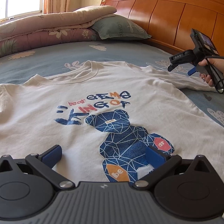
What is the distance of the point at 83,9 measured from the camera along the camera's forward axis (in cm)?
76.6

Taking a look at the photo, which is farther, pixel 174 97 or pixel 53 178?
pixel 174 97

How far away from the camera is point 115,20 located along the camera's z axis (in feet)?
2.44

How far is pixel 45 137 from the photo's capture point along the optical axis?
152 mm

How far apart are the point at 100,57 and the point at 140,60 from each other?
0.560 ft

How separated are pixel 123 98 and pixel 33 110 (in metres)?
0.17

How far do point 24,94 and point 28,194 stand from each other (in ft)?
0.82

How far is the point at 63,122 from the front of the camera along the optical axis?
177 millimetres

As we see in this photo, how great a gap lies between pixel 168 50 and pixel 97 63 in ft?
2.32

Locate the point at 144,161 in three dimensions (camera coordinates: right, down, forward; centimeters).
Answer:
(3.9, 5.9, 14.0)

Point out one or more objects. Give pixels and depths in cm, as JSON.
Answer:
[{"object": "headboard", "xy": [183, 20], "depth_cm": 62.6}, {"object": "white T-shirt", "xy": [53, 123], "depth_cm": 17.2}, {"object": "bed", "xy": [39, 56], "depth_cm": 44.6}, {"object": "folded quilt", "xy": [19, 34], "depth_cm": 51.1}]

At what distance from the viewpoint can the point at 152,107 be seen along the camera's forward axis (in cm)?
23.2

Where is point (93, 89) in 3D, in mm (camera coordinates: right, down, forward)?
(-38, -47, 262)

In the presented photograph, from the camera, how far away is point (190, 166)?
7.2 cm

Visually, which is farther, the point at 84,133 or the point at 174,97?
the point at 174,97

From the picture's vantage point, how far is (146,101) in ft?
0.81

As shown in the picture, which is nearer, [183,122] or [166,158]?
[166,158]

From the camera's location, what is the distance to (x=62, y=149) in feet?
0.47
